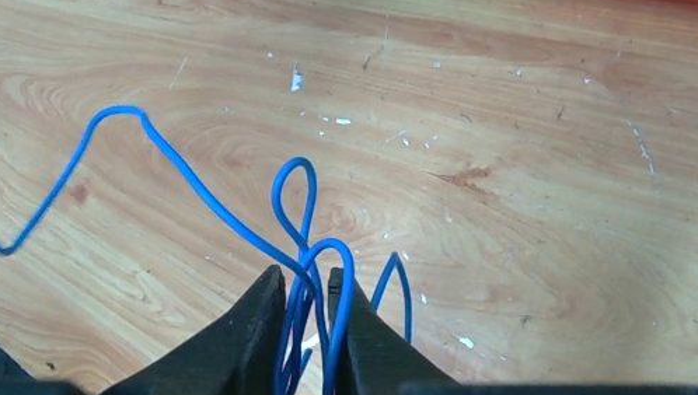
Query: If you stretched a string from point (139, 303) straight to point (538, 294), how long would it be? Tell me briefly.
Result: Roughly 8.7 in.
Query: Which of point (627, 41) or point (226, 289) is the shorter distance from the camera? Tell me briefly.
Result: It looks like point (627, 41) is nearer.
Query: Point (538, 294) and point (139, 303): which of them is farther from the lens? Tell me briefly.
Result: Point (139, 303) is the farther one.
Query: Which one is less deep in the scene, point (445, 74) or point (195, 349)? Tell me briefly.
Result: Point (195, 349) is closer.
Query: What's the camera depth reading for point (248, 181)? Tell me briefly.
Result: Its depth is about 12.9 in.
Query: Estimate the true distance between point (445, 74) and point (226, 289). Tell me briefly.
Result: Somewhere around 6.1 in.
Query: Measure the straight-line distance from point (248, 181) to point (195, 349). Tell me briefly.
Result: 9.5 in
